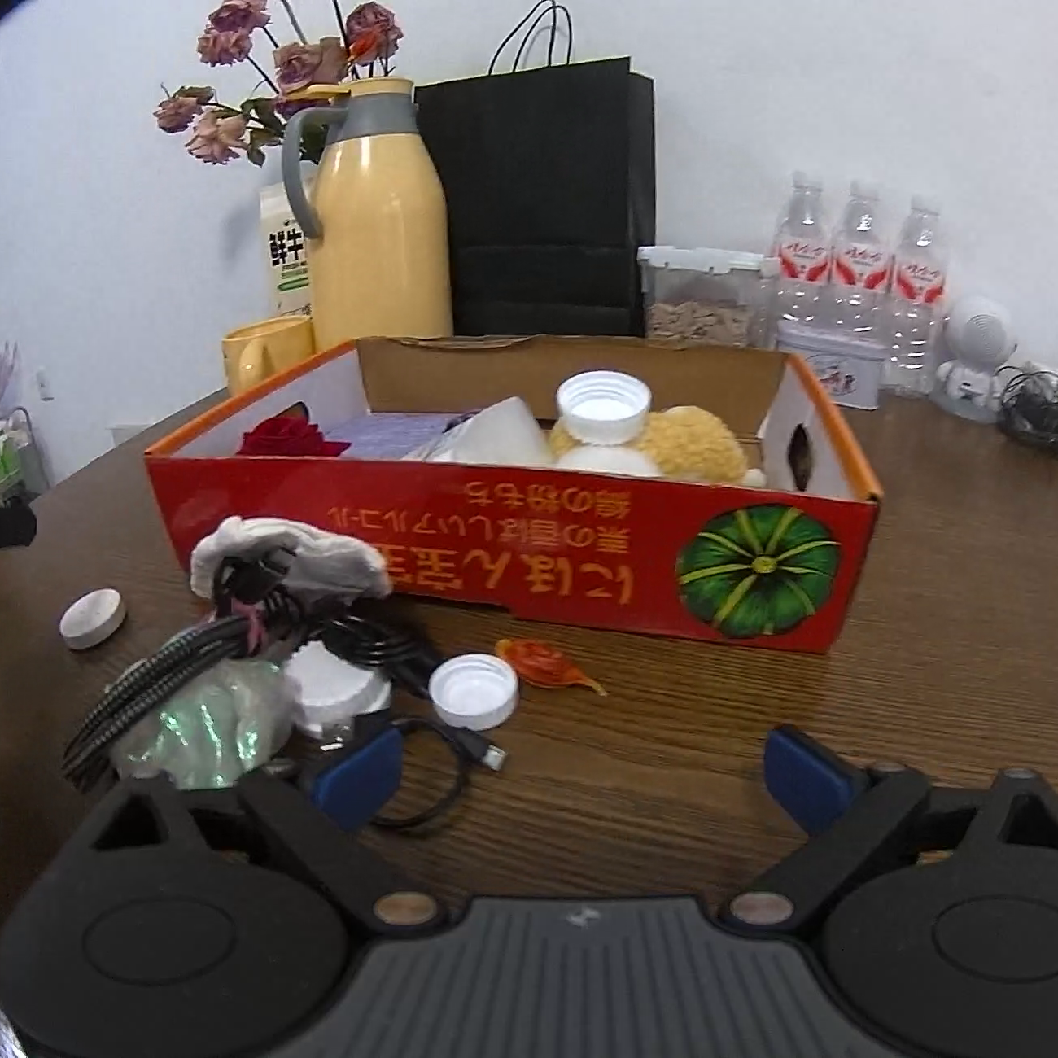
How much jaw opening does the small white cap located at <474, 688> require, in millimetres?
31 mm
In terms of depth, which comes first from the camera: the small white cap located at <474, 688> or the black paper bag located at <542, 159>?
The small white cap
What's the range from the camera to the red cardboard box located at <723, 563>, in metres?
0.215 m
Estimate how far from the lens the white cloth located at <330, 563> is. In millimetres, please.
191 mm
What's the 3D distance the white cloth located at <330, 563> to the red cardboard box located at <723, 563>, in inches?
5.4 in
